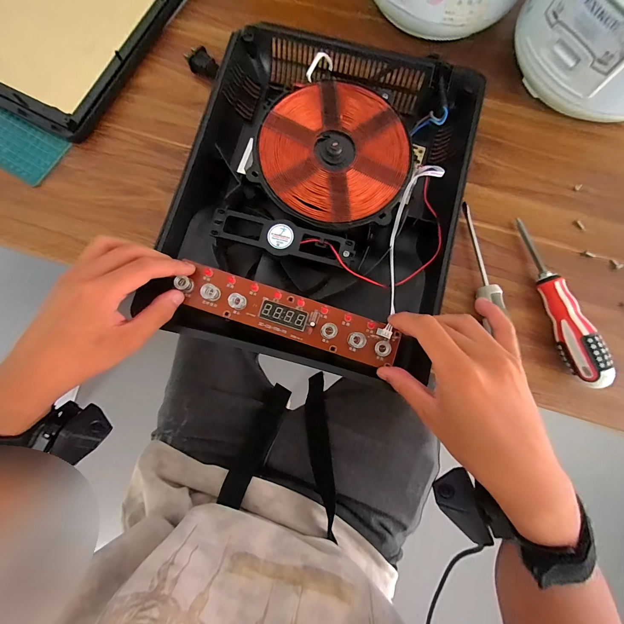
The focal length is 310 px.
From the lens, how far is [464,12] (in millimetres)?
339

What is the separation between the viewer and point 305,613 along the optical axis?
253 mm

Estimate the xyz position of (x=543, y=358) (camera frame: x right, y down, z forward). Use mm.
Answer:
(245, 49, 325)

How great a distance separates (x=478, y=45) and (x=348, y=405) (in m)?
0.528

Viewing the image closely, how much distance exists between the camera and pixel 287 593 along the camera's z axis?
0.265 meters

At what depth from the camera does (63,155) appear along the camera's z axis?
35.9cm

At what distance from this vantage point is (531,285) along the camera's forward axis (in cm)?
33.3

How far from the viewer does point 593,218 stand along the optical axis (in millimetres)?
351

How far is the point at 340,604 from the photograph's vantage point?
10.30 inches

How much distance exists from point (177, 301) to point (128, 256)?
5.1 cm

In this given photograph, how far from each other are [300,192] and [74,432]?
0.289 m

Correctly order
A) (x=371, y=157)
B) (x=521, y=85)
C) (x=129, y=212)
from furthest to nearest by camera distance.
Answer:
(x=521, y=85)
(x=129, y=212)
(x=371, y=157)

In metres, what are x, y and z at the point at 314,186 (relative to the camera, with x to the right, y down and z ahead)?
(0.002, -0.124, 0.303)

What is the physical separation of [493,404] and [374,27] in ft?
1.566

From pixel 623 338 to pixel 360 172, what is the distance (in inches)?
13.15

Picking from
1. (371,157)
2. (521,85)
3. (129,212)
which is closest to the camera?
(371,157)

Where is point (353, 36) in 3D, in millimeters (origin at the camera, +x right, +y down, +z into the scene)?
(56, -365, 408)

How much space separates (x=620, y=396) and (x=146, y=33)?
67.9 cm

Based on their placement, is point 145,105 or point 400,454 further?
point 400,454

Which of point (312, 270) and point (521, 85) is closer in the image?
point (312, 270)

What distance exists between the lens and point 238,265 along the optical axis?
1.023ft

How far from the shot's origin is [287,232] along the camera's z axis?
0.298m

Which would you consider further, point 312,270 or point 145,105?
point 145,105
